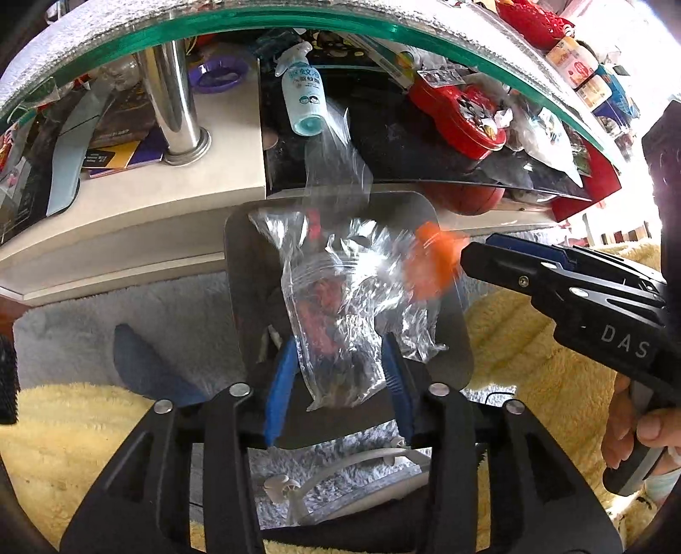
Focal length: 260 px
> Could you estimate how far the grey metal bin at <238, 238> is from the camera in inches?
7.5 in
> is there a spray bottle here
yes
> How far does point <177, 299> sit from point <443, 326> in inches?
15.1 in
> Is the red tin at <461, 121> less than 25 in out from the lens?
yes
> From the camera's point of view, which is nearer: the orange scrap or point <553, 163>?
the orange scrap
